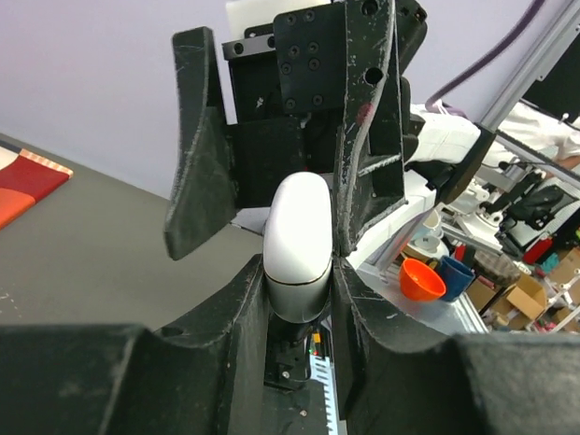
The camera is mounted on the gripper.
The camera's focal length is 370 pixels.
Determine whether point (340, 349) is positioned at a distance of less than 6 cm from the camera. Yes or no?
no

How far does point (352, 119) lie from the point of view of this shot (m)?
0.148 m

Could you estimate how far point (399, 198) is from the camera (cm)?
18.4 cm

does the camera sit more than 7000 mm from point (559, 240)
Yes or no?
no

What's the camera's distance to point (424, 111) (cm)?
39.1 cm

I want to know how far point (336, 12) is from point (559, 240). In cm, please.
375.7 cm

